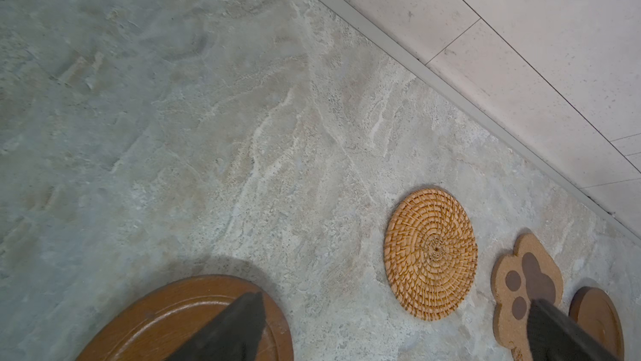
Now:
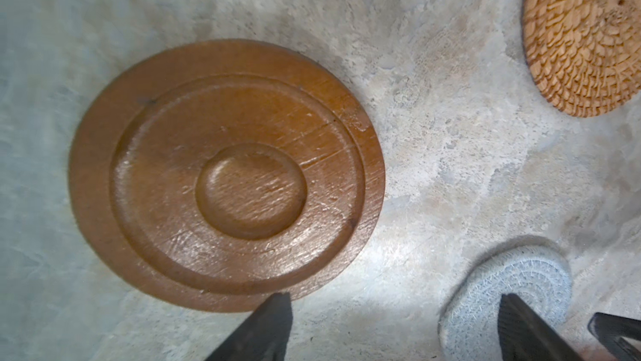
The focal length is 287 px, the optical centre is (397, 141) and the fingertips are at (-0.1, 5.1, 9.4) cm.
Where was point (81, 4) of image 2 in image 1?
[134, 256]
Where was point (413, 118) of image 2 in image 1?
[317, 324]
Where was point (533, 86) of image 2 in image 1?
[395, 299]
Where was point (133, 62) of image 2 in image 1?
[148, 290]
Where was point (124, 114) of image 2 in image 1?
[132, 324]
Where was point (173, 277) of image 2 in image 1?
out of view
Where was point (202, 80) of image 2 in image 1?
[189, 300]
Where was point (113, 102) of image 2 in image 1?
[130, 316]
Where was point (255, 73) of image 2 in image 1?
[222, 295]
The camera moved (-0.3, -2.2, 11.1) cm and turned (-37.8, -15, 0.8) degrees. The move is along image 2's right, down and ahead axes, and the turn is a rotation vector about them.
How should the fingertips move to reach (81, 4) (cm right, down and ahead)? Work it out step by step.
Match in image 1: (134, 256)
Lens distortion: small
With the camera's turn undone = (134, 256) rotated by (37.8, 15, -0.8) degrees = (254, 58)
Disparity in x = 254 - 81 = 173 px
Pixels from centre = 254 - 397 = -143 px
Depth = (focal length * move right - pixels from centre * move ahead) / disparity = (287 * (-0.3) - (-143) * 11.1) / 173 = (-86.1 - (-1587.3)) / 173 = 1501.2 / 173 = 8.7 cm
Right of the camera ~ -9.5 cm
Down from the camera ~ -3.9 cm
From the fingertips = (right, down, depth) - fingertips = (-9.5, -3.9, 8.7) - (-0.1, 5.1, 9.4) = (-9.4, -9.0, -0.7) cm
If I closed now, would that point be between the fingertips? no
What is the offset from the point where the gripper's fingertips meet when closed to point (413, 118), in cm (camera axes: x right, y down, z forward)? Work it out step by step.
Match in image 1: (317, 324)
Lens distortion: small, but non-square pixels can throw off triangulation
Estimated depth ~ 13.6 cm
Right of the camera = (x - centre x) * depth / focal length = (413 - 397) * 13.6 / 287 = 0.8 cm
Down from the camera = (y - centre y) * depth / focal length = (118 - 141) * 13.6 / 287 = -1.1 cm
From the fingertips = (right, down, depth) - fingertips = (0.8, -1.1, 13.6) - (-0.1, 5.1, 9.4) = (0.9, -6.2, 4.2) cm
If I closed now, would that point be between the fingertips? no
